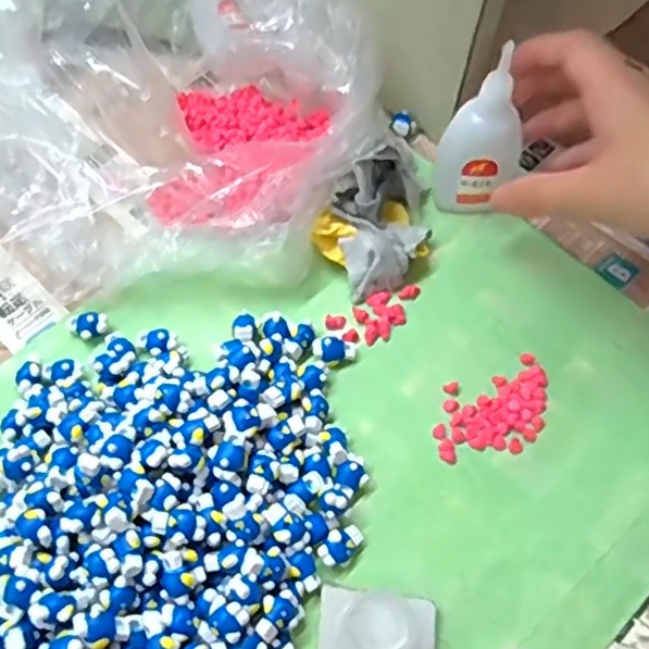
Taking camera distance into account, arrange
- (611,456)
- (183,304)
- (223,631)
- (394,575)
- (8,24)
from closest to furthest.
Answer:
1. (223,631)
2. (394,575)
3. (611,456)
4. (183,304)
5. (8,24)

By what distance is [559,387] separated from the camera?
14.27 inches

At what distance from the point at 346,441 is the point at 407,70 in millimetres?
231

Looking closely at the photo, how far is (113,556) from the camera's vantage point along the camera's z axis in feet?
0.899

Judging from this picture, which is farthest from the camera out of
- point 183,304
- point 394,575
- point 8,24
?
point 8,24

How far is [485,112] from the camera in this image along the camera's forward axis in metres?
0.378

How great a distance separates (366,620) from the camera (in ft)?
0.845

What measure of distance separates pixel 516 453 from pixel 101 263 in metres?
0.236

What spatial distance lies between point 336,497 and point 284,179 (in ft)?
0.526

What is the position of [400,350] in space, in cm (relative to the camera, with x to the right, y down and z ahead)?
(4.0, 1.5, 37.3)

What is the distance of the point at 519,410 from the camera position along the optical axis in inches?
13.81

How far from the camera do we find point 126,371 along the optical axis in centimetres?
34.0

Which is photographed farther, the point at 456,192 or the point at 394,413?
the point at 456,192

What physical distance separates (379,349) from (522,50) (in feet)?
0.539

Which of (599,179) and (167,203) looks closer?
(599,179)

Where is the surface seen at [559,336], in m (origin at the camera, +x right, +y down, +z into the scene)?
(0.124, 0.008, 0.379)

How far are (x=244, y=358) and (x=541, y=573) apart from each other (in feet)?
0.560

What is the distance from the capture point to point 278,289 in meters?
0.390

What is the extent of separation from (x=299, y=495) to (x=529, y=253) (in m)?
0.194

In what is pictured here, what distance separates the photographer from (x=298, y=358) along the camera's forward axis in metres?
0.361

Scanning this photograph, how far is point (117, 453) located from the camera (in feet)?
0.979

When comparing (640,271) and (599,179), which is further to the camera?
(640,271)

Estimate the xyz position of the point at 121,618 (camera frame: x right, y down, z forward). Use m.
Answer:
(-0.083, 0.120, 0.270)
